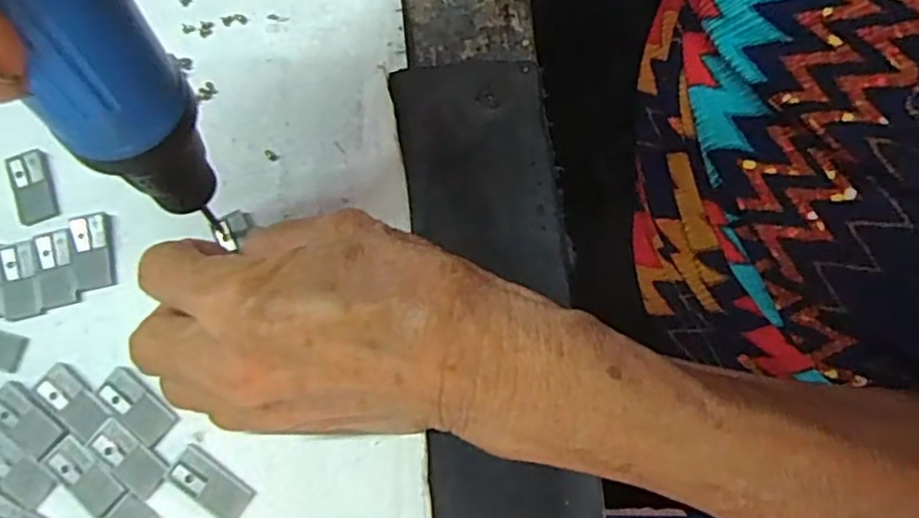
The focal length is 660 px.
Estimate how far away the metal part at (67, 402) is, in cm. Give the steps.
Opposite edges: (46, 373), (97, 430)
Physical size ≈ 2.6 cm
Size in pixels = √((97 − 46)² + (430 − 373)²) = 76 px
Depth = focal length × physical size / size in pixels = 660 × 2.6 / 76 = 22.6 cm
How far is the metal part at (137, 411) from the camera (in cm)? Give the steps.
Opposite edges: (108, 377), (165, 434)
Physical size ≈ 2.7 cm
Size in pixels = √((165 − 108)² + (434 − 377)²) = 81 px
Depth = focal length × physical size / size in pixels = 660 × 2.7 / 81 = 22.0 cm
